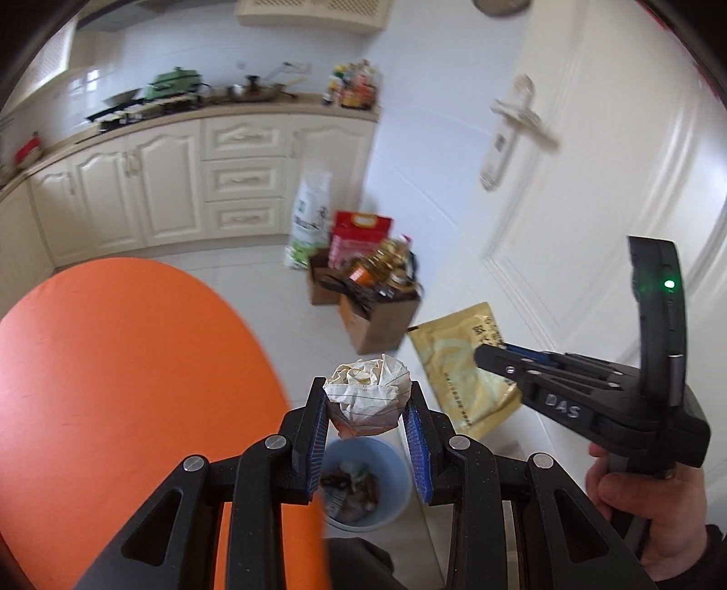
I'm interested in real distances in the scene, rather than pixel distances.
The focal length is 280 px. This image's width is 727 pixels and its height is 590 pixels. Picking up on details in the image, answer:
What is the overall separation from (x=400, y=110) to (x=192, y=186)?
0.923m

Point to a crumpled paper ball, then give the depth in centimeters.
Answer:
(369, 394), 10.6 centimeters

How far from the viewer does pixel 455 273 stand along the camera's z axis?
27.28 inches

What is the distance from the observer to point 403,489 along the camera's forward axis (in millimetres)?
696

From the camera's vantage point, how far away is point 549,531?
0.136 feet

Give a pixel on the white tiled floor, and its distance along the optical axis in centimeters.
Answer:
(273, 291), 121.2 centimeters

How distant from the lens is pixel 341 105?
1071 millimetres

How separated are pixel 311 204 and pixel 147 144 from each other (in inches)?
30.27

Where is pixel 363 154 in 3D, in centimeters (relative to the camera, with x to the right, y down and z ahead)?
(-2.1, -75.3, 120.6)

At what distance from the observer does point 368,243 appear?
1111 mm

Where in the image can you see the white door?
(605, 150)

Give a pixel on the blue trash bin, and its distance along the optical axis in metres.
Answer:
[391, 459], 0.734 metres

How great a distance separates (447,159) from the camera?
81.2 cm

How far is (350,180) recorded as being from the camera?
128.4 centimetres

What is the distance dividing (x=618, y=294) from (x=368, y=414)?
0.450 m

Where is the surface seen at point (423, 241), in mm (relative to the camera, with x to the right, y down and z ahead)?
(195, -269, 999)

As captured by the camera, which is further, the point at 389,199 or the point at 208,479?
the point at 389,199

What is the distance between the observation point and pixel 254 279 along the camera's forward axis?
123.0 centimetres

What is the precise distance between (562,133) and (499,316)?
39.6 centimetres

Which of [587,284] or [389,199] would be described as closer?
[587,284]

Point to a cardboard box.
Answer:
[377, 318]

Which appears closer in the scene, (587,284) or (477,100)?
(587,284)
